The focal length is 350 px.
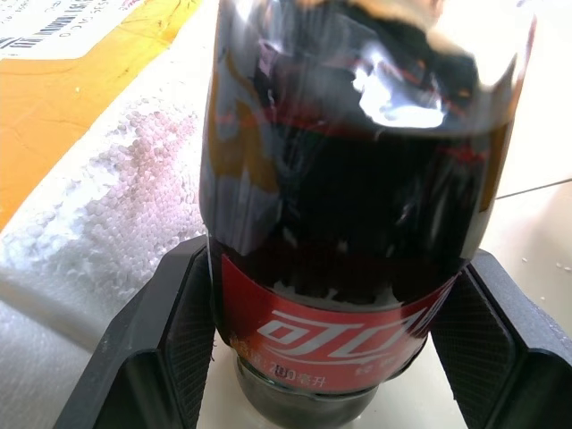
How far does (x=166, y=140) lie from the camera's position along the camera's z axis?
0.094 metres

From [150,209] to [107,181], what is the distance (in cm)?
1.3

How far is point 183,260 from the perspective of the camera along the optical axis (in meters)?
0.074

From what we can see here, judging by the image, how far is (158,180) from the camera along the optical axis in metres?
0.091

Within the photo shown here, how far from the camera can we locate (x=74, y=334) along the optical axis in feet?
0.245

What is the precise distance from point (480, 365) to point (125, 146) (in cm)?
9.0

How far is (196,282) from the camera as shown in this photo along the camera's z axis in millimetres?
72

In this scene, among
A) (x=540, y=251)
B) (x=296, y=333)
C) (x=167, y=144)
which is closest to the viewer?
(x=296, y=333)

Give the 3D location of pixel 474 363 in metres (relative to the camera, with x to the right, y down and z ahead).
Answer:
(0.037, 0.029, 0.068)

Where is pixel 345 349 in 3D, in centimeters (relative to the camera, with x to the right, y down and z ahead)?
(1.1, 2.4, 6.3)

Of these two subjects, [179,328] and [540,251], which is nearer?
[179,328]

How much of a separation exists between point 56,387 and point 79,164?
47 mm

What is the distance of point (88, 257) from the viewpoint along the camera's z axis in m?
0.075

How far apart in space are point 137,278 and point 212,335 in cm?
2.4

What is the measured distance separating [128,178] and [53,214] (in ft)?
0.059

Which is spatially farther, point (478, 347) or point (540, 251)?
point (540, 251)

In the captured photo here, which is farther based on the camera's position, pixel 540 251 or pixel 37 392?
pixel 540 251

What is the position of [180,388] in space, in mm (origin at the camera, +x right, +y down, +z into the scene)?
(-19, 32, 64)

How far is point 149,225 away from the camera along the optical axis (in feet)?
0.292

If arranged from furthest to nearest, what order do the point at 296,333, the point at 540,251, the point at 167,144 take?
the point at 540,251
the point at 167,144
the point at 296,333

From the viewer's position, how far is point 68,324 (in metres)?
0.073

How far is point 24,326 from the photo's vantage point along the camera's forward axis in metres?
0.068
